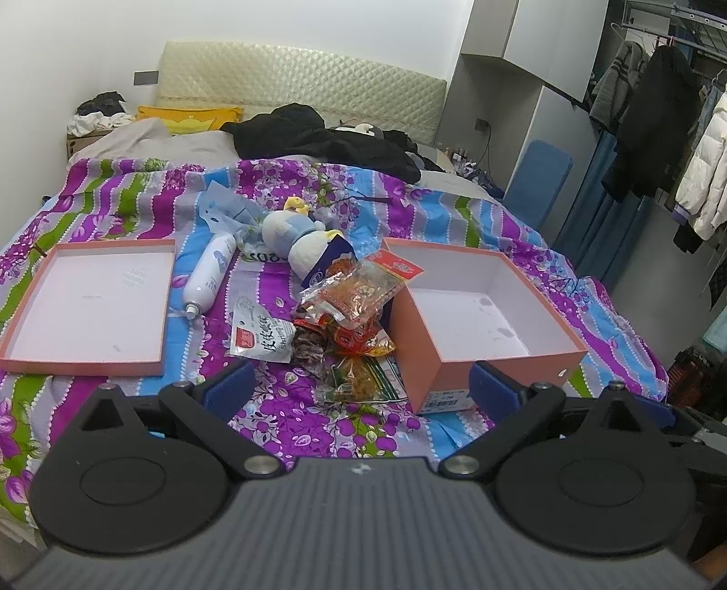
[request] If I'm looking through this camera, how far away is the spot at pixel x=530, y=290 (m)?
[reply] Its depth is about 0.664 meters.
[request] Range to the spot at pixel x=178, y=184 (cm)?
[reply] About 79.1 centimeters.
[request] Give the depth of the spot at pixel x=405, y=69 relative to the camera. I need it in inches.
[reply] It's 74.7 inches away.
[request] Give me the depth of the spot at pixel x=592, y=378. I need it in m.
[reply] Approximately 0.602 meters.
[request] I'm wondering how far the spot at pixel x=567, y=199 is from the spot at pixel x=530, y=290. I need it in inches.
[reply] Somewhere around 82.0 inches.
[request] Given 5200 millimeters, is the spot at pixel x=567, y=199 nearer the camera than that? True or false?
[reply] true
